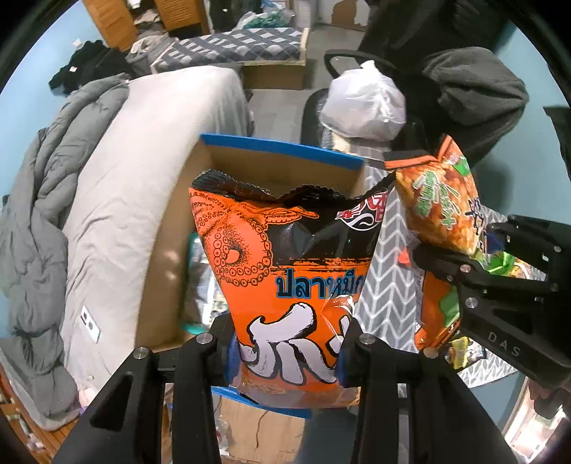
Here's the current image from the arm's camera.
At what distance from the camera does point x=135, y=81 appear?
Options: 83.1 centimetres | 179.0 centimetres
83.1 centimetres
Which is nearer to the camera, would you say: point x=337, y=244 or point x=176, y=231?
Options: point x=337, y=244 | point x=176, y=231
point x=337, y=244
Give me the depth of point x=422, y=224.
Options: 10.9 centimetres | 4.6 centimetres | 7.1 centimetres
10.9 centimetres
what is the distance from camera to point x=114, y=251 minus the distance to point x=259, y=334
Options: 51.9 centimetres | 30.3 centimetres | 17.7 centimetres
51.9 centimetres
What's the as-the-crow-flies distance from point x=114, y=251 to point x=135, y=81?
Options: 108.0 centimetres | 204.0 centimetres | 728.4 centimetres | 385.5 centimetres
108.0 centimetres
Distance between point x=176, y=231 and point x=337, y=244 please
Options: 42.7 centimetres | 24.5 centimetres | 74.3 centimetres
24.5 centimetres
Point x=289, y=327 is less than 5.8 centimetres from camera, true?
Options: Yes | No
No
